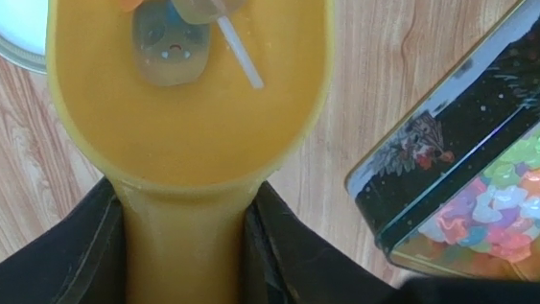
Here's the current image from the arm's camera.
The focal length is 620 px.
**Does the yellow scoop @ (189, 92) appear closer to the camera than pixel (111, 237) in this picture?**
No

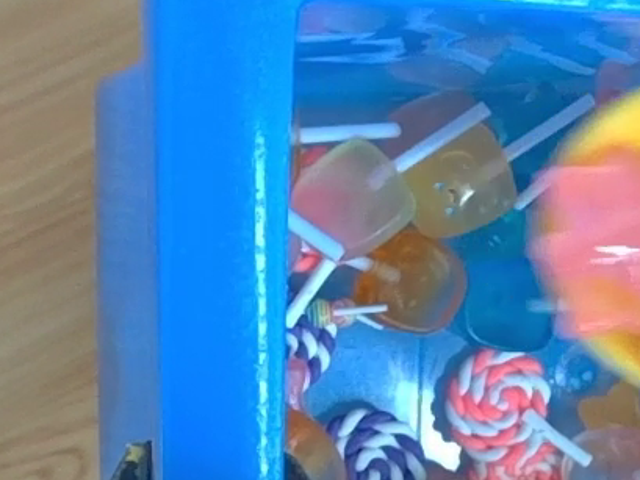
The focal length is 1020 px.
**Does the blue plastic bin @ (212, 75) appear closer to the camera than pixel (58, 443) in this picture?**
Yes

